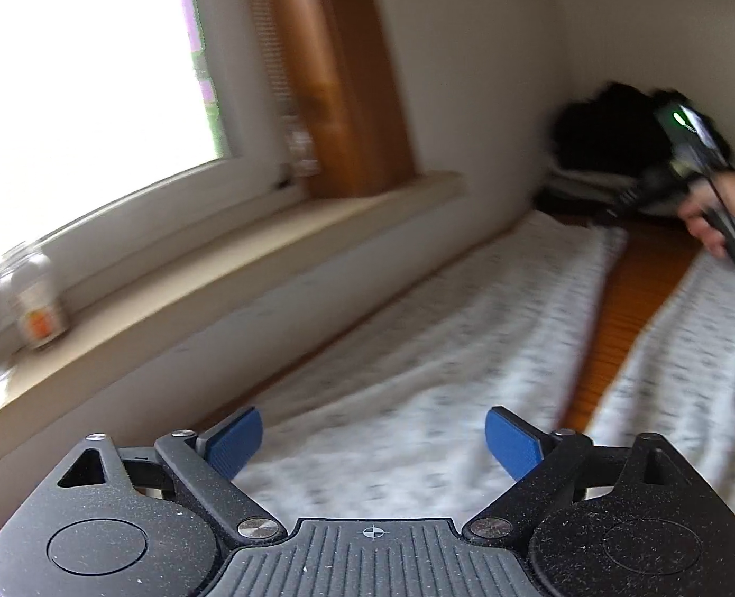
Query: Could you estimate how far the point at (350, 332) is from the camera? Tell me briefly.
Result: 37.2 cm or so.
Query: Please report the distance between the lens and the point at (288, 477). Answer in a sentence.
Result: The point at (288, 477) sits about 21.7 cm away.
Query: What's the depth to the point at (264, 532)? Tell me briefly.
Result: About 5.9 cm from the camera.
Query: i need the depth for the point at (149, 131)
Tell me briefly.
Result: Approximately 34.3 cm.
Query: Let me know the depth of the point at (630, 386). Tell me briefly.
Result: About 19.8 cm.
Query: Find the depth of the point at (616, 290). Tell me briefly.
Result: 32.7 cm, roughly.
